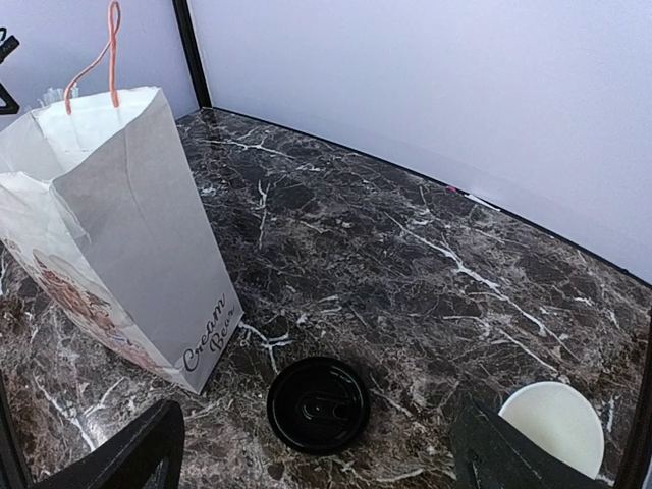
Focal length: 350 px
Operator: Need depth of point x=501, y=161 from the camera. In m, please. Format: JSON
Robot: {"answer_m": 0.472}
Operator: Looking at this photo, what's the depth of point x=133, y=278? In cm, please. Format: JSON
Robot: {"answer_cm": 22.3}
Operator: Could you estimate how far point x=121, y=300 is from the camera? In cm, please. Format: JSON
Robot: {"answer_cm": 21.5}
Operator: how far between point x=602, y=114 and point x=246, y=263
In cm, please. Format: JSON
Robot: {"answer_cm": 51.6}
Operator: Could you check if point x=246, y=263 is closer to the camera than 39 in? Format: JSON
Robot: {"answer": true}
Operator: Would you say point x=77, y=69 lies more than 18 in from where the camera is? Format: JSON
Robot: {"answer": true}
